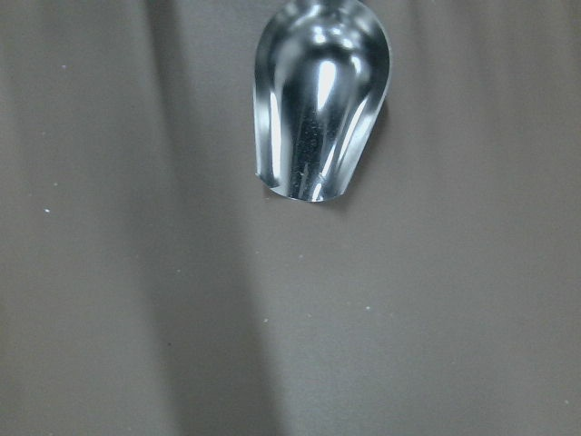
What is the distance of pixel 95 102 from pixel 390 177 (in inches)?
9.63

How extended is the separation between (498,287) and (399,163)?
127 millimetres

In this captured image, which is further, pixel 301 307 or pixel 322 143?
pixel 301 307

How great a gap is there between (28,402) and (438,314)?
1.145 feet

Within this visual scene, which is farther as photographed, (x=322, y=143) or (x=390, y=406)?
(x=390, y=406)

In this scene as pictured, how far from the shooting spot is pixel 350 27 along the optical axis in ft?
1.006

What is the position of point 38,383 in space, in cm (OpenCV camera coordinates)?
(-21.2, 14.0, 35.1)

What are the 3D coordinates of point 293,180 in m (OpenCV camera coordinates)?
(0.002, -0.028, 0.326)

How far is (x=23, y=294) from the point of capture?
348 millimetres

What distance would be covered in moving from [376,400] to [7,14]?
17.08 inches

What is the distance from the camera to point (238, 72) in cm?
33.3

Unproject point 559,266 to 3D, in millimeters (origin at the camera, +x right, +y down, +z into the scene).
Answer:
(213, 40, 333)

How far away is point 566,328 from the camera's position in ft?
1.100

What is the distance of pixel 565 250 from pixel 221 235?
0.274m

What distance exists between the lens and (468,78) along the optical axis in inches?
12.92

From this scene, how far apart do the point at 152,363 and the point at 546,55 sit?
15.75 inches

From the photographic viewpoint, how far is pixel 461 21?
32.6cm

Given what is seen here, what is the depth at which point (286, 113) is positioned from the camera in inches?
12.43

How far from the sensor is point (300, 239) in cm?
33.8

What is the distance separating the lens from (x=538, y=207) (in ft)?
1.087
